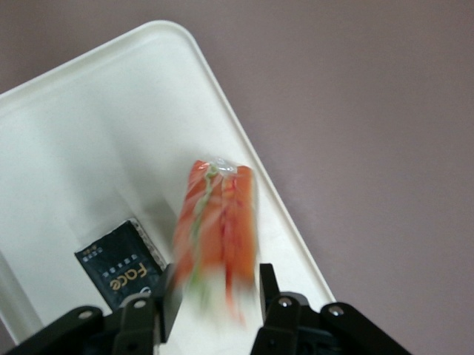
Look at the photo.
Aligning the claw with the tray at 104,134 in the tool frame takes 5 in left and 3 in up.
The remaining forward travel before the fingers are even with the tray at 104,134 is 5 in.
